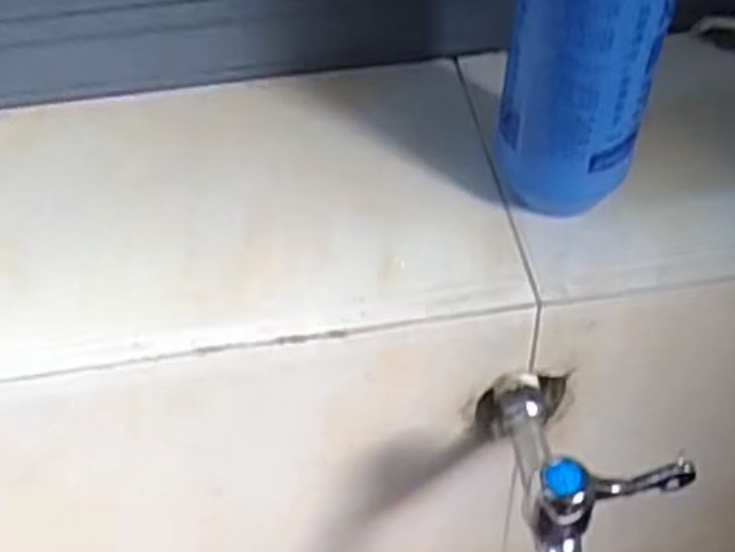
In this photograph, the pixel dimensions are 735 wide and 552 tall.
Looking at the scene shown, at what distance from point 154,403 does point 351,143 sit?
0.522 feet

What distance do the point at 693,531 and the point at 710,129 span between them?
0.264 meters

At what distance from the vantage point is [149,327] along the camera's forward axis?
1.394 feet

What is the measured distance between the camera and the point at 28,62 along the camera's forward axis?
0.495 metres

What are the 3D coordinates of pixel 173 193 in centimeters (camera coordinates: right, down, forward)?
(-9.2, -3.9, 46.7)

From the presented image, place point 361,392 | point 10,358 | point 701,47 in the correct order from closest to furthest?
point 10,358 < point 361,392 < point 701,47

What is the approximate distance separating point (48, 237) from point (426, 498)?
0.245 m

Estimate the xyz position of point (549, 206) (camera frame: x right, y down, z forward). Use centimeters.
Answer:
(8.5, -3.3, 45.9)

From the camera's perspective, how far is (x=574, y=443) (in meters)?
0.517

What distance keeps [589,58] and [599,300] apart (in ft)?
0.378

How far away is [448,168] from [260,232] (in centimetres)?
9.9

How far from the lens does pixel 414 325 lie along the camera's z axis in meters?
0.429

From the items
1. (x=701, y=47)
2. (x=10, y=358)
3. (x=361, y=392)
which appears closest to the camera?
(x=10, y=358)

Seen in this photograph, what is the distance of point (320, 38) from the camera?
1.671 feet

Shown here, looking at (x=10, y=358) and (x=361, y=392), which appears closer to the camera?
(x=10, y=358)

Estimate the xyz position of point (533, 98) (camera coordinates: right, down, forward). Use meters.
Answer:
(0.069, -0.074, 0.409)

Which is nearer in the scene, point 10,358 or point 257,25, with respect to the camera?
point 10,358

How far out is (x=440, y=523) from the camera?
1.854 feet

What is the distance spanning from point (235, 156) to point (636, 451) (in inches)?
10.64

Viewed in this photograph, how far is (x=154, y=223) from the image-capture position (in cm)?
45.7

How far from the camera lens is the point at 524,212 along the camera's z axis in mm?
462

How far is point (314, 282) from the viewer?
43.9 centimetres
